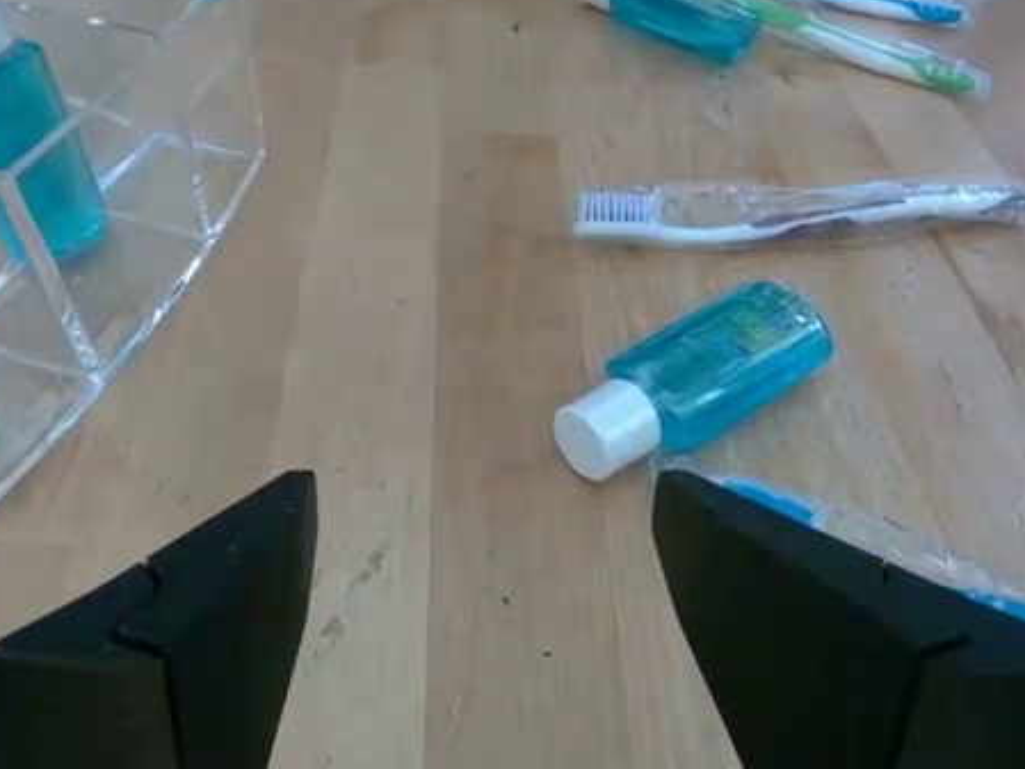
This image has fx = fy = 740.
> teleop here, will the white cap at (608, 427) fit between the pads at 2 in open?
yes
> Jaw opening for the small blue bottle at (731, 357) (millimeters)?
34 mm
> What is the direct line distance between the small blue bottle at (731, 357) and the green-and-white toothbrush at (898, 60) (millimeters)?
236 mm
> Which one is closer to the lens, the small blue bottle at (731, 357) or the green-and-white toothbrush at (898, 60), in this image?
the small blue bottle
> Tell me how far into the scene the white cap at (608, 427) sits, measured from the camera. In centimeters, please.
19.6 cm
